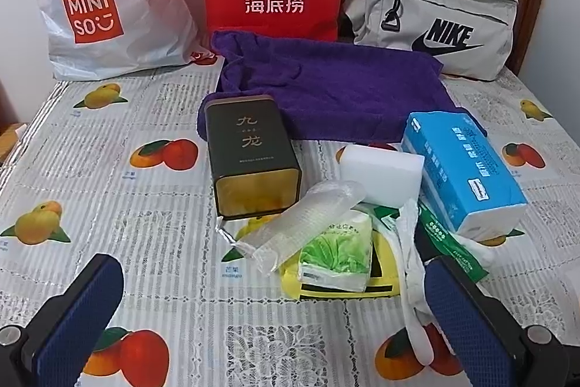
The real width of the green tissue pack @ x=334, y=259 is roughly 5 centimetres.
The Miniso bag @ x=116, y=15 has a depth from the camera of 45 centimetres.
